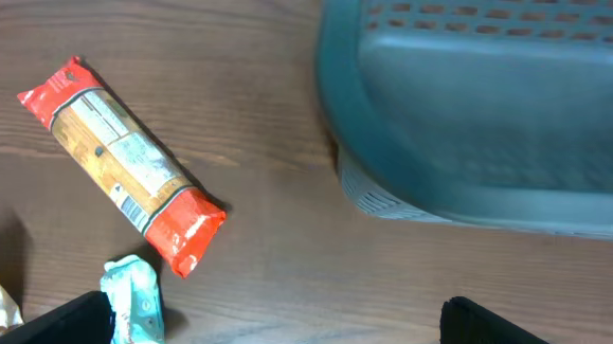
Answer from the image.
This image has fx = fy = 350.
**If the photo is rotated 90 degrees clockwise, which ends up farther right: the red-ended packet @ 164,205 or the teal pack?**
The red-ended packet.

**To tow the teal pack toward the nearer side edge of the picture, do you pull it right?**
No.

